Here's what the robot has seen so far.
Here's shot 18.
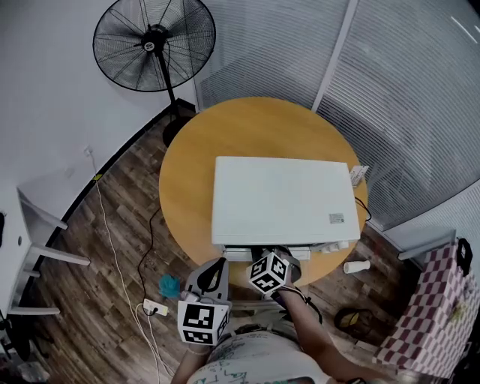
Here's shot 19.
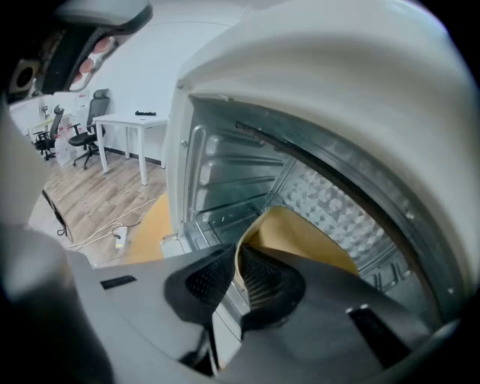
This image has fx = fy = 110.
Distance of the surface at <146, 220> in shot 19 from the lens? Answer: 20.3 cm
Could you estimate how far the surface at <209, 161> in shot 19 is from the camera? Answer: 12.2 cm
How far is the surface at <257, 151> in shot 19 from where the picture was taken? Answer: 15.9 cm
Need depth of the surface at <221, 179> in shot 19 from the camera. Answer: 15.3 cm
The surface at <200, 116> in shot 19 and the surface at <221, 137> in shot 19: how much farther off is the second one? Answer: 2.5 cm
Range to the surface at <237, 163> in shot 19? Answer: 15.2 cm
